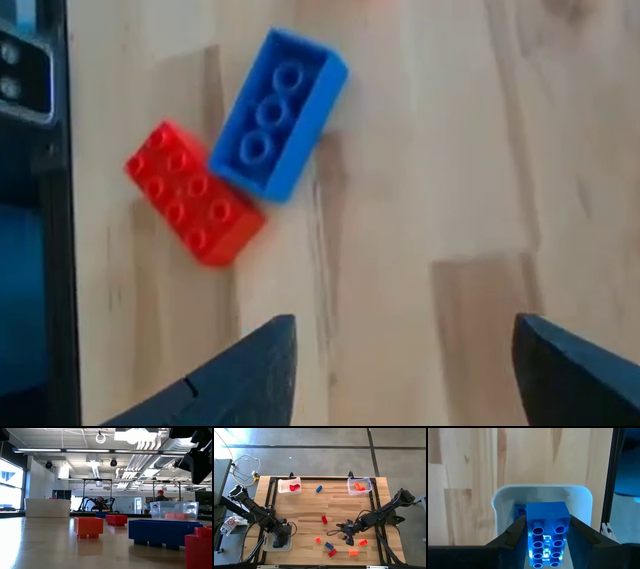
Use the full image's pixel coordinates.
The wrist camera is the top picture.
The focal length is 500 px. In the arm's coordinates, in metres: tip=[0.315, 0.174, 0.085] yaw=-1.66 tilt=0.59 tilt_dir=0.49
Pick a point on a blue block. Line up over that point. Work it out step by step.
Blue block: at (279, 109)
Spot straight below the gripper: (473, 325)
Error right in the image: about -0.073 m
Error up in the image: about 0.088 m
Image right, in the arm's axes = (cos(yaw), sin(yaw)) = (cos(-1.66), sin(-1.66)) = (-0.089, -0.996)
Image up, in the arm's axes = (-sin(yaw), cos(yaw)) = (0.996, -0.089)
Move = error right * image right + error up * image up = -0.073 * (-0.089, -0.996) + 0.088 * (0.996, -0.089) = (0.094, 0.065) m
Target = tip + move = (0.315, 0.174) + (0.094, 0.065) = (0.409, 0.239) m
Distance to move = sqrt(0.094^2 + 0.065^2) = 0.114 m
Lined up before the move (within 0.02 m)? 0.114 >= 0.02, so no
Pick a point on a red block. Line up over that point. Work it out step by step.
Red block: at (194, 191)
Spot straight below the gripper: (473, 325)
Error right in the image: about -0.111 m
Error up in the image: about 0.055 m
Image right, in the arm's axes = (cos(yaw), sin(yaw)) = (cos(-1.66), sin(-1.66)) = (-0.089, -0.996)
Image up, in the arm's axes = (-sin(yaw), cos(yaw)) = (0.996, -0.089)
Move = error right * image right + error up * image up = -0.111 * (-0.089, -0.996) + 0.055 * (0.996, -0.089) = (0.065, 0.106) m
Target = tip + move = (0.315, 0.174) + (0.065, 0.106) = (0.380, 0.280) m
Distance to move = sqrt(0.065^2 + 0.106^2) = 0.124 m
Lined up before the move (within 0.02 m)? 0.124 >= 0.02, so no
